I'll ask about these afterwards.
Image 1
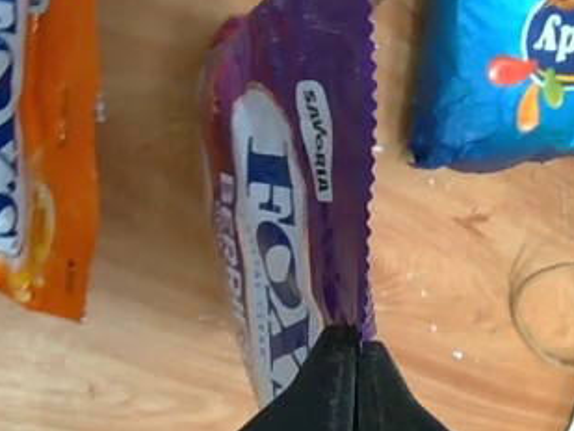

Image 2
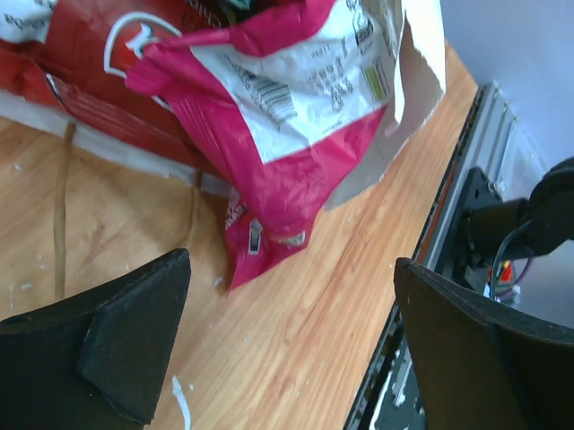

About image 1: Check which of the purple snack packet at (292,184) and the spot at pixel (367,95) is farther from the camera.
The farther one is the purple snack packet at (292,184).
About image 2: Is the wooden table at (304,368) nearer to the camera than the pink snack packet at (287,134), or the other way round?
The pink snack packet is nearer.
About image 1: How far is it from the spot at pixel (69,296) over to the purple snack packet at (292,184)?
They're about 10.6 cm apart.
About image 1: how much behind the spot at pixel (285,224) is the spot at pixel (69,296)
My estimate is 6.7 cm.
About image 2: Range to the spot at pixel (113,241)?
It's 18.8 cm away.
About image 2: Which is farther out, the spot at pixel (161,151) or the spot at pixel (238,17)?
The spot at pixel (161,151) is more distant.
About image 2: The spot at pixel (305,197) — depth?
Roughly 15.6 cm from the viewpoint.
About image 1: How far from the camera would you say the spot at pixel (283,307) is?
It's about 17.5 cm away.
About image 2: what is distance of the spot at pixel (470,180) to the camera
Estimated at 41.8 cm.
